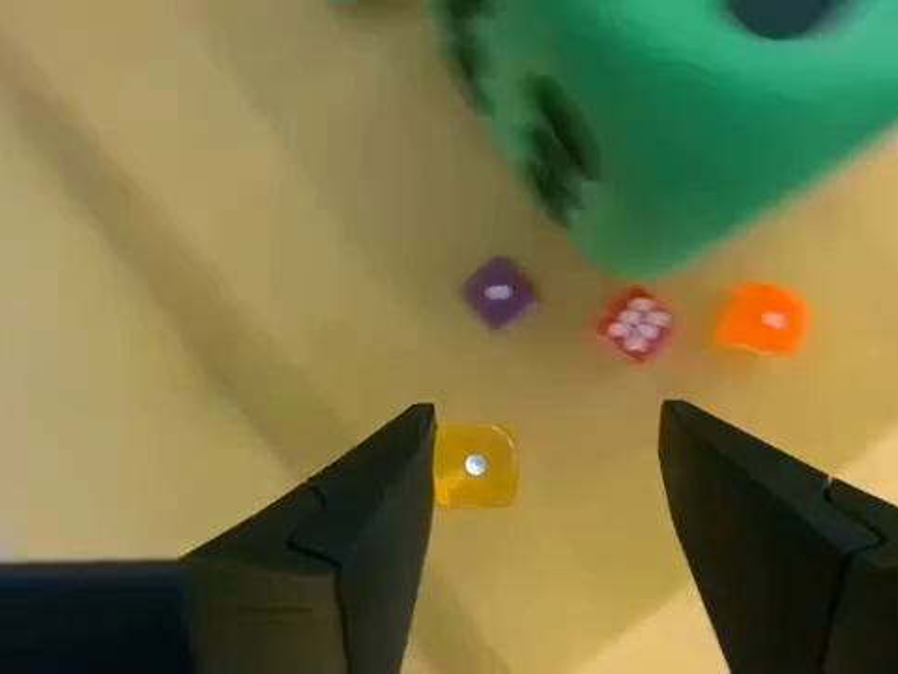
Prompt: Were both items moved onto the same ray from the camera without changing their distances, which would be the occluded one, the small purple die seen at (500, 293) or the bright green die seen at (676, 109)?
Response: the small purple die

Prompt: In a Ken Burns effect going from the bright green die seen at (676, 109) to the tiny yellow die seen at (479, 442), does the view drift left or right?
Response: left

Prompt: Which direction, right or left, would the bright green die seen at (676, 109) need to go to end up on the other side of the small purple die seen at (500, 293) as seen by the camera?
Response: left

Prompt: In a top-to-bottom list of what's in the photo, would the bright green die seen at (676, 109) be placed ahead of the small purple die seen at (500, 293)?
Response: yes

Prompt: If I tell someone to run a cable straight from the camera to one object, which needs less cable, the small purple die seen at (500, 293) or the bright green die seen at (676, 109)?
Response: the bright green die

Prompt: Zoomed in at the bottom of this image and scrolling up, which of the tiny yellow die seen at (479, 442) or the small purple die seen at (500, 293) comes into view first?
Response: the tiny yellow die

